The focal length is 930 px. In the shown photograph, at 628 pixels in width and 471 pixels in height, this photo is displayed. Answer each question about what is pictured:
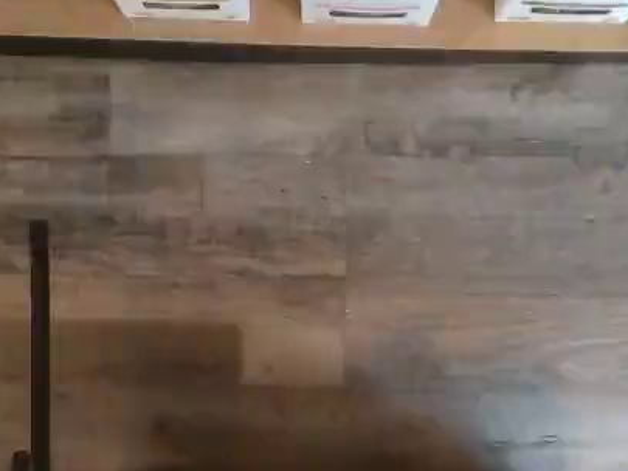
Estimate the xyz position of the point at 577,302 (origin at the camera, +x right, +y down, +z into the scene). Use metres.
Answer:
(0.269, 0.069, 0.965)

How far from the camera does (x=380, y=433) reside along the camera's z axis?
956 millimetres

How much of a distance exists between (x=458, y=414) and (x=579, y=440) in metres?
0.126

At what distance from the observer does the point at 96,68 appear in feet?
3.204

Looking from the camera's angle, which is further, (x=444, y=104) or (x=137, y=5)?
(x=444, y=104)

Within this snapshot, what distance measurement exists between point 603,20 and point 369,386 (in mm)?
416

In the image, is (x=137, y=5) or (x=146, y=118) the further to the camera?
(x=146, y=118)

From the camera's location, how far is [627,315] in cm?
96.5

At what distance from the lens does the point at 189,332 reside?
96.2 cm

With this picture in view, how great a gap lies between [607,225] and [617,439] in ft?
0.718

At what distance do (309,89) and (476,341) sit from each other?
0.312 m

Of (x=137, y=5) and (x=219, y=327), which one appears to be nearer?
(x=137, y=5)

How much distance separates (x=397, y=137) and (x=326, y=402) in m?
0.283

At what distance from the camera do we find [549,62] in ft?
3.215

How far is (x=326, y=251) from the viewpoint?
3.167 feet

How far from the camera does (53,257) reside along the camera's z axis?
3.173ft

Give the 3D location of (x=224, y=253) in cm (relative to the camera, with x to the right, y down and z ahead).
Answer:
(-9.3, 1.8, 96.6)

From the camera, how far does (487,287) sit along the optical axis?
0.965 metres

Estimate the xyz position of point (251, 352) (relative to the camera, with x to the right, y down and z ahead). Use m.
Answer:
(-0.064, 0.121, 0.960)

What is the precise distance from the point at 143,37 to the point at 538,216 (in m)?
0.433

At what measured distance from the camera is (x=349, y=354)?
95.9 centimetres
